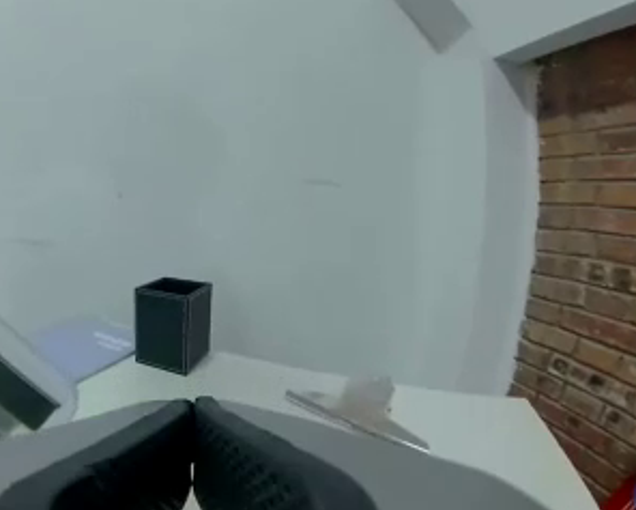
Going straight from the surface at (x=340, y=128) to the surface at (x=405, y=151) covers 20.7 cm.
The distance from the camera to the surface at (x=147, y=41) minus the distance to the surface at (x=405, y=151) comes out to -31.4 cm.
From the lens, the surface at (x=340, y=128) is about 84.4 cm away.
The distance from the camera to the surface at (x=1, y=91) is 47.7 cm.
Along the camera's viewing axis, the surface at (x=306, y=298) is 86.2 cm out.
